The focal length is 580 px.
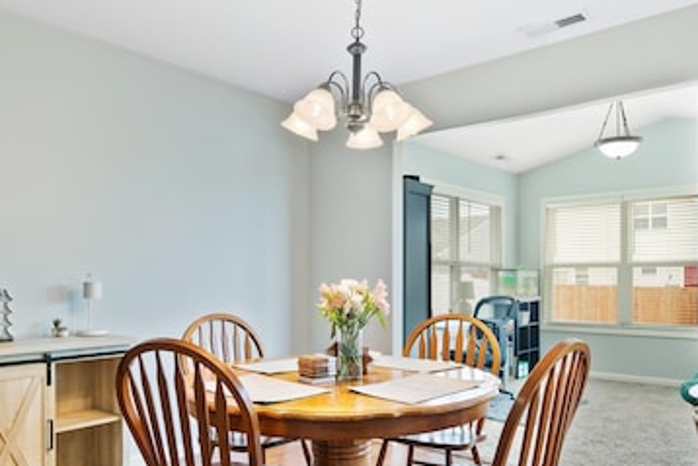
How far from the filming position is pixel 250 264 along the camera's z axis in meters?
4.29

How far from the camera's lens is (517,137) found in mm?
6501

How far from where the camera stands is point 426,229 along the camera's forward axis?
476cm

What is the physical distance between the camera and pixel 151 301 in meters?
3.68

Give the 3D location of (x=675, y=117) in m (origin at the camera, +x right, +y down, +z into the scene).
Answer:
(3.66, -1.26, 6.61)

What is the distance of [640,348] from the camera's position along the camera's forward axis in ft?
21.6

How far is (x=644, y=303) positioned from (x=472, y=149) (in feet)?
8.84

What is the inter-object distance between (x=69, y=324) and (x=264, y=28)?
6.50 feet

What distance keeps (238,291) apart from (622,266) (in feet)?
16.0

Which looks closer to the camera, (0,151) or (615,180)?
(0,151)

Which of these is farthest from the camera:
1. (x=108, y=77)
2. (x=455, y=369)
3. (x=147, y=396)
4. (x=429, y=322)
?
(x=108, y=77)

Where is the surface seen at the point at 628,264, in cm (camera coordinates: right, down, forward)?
(332, 39, 685)

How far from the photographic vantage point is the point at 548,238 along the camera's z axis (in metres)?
7.61

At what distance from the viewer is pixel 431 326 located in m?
3.09

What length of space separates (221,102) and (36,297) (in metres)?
1.81

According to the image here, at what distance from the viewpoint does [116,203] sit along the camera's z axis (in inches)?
140

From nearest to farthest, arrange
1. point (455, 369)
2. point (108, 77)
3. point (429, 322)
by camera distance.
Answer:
1. point (455, 369)
2. point (429, 322)
3. point (108, 77)

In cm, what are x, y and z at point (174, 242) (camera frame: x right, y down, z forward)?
(-114, 8, 384)

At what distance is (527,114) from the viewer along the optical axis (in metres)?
3.59

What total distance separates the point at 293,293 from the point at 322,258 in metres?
0.37

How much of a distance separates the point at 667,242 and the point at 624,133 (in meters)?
1.39

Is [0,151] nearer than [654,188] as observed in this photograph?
Yes
